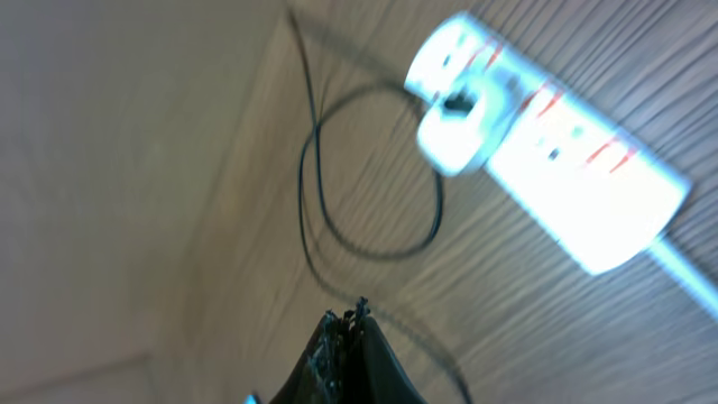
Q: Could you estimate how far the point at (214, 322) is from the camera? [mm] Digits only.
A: 704
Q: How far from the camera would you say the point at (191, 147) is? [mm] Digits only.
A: 581
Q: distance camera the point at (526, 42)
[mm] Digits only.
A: 260
